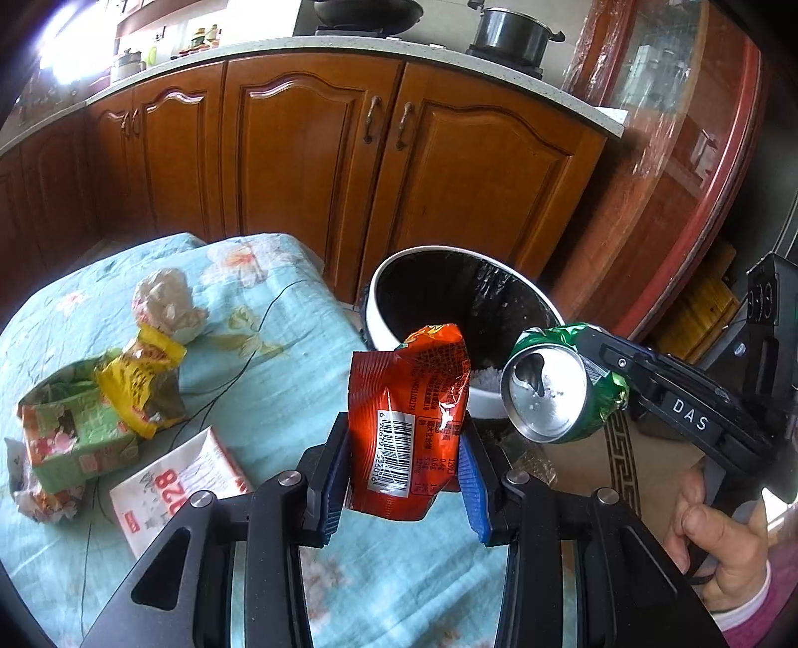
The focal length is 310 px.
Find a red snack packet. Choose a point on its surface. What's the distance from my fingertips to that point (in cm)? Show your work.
Where the fingertips would meet: pixel (403, 420), depth ~ 13.1 cm
Red snack packet: pixel (406, 428), depth ~ 9.8 cm
Forward = object depth - fingertip depth = 9.8 - 13.1 = -3.3 cm
Right of the fingertips ~ 0.1 cm
Down from the fingertips ~ -0.6 cm
Straight-line distance = sqrt(forward**2 + right**2 + down**2) = sqrt((-3.3)**2 + 0.1**2 + (-0.6)**2) = 3.4 cm
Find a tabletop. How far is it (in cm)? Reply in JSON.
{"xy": [279, 399], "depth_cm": 19.8}
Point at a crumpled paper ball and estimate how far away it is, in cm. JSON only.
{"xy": [167, 303], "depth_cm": 17.8}
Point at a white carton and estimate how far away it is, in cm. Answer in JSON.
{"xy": [175, 493], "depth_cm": 11.4}
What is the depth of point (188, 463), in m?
0.12
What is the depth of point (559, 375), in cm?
13.4
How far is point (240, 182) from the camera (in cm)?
67.6
